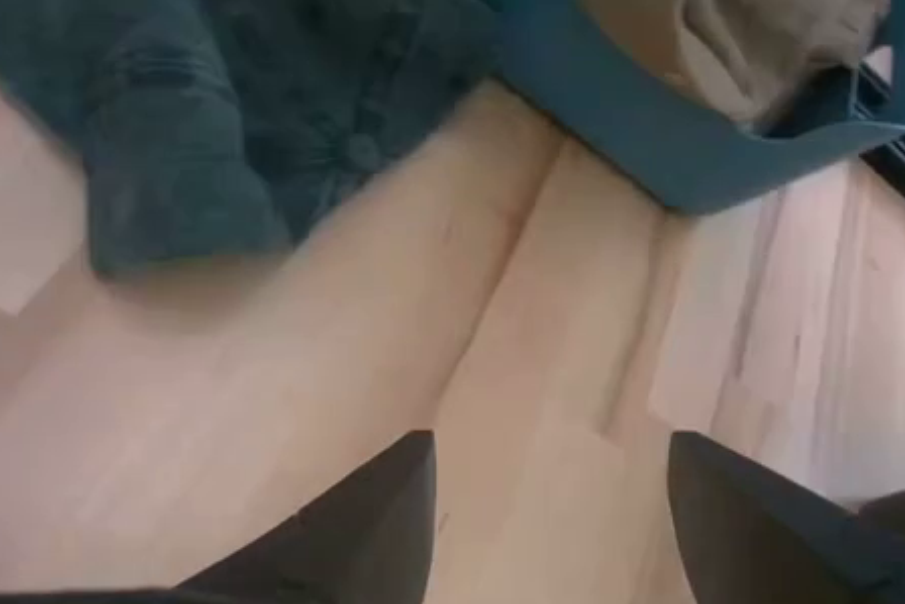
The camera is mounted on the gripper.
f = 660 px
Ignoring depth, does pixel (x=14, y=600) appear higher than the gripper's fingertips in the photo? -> No.
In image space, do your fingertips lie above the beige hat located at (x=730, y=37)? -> No.
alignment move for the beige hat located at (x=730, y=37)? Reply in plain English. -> For a straight-on approach to the beige hat located at (x=730, y=37), shift the end effector 9.5 centimetres to the right and 8.4 centimetres up.
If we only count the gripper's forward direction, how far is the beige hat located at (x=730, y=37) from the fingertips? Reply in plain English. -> Depth-wise, along the approach, the beige hat located at (x=730, y=37) lies in front of the fingers by 23.6 centimetres.
